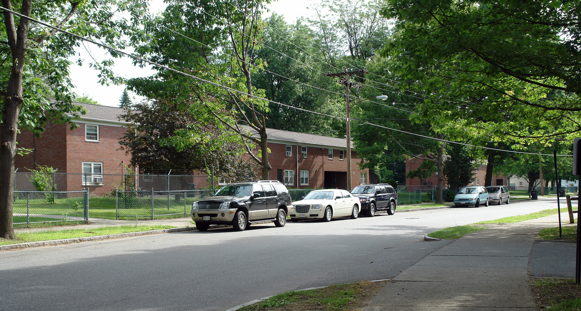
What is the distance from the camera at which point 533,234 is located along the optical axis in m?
13.0

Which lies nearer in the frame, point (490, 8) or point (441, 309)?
point (441, 309)

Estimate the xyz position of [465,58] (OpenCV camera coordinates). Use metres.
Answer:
(4.09, -2.26, 10.35)

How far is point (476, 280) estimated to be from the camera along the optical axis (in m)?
7.07

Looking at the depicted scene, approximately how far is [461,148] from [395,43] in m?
35.2

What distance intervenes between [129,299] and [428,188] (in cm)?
4562

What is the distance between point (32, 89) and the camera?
54.2 ft

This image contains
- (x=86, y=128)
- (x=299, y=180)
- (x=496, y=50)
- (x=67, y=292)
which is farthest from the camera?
(x=299, y=180)

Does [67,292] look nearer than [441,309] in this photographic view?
No

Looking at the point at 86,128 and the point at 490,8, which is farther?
the point at 86,128

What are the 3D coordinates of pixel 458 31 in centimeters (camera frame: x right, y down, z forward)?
(371, -273, 980)

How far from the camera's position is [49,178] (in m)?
29.7

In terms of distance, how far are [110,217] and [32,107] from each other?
6.35 m

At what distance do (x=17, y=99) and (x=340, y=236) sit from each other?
1064cm

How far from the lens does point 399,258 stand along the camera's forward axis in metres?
9.93

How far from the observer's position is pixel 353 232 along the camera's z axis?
50.9ft

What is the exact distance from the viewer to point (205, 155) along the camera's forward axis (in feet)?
93.3

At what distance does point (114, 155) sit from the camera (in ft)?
118

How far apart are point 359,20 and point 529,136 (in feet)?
168

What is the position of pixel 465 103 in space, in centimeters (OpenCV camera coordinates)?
(487, -146, 1235)

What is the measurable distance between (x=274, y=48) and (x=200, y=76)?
38.4 metres

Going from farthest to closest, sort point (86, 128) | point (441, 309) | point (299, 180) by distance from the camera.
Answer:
point (299, 180), point (86, 128), point (441, 309)

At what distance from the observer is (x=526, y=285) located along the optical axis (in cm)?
661
